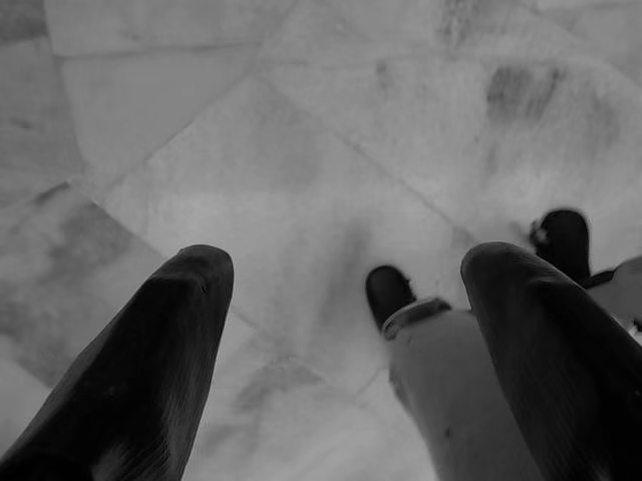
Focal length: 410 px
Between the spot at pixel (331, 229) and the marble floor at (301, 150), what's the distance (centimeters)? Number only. 13.2
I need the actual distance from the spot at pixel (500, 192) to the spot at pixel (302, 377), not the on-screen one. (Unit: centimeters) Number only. 42.2
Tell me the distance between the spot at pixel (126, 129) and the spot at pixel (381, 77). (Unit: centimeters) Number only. 41.3
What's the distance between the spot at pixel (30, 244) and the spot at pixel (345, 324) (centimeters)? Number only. 53.9
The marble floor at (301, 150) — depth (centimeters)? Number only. 63.6
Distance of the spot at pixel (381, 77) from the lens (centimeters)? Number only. 62.5
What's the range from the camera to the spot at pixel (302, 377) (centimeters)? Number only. 64.9
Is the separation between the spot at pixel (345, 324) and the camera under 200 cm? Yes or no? Yes
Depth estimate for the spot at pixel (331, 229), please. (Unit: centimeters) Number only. 63.9
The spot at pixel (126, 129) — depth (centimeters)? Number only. 65.3
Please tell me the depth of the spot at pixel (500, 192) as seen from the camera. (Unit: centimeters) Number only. 62.5
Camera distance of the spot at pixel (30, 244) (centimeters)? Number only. 67.5
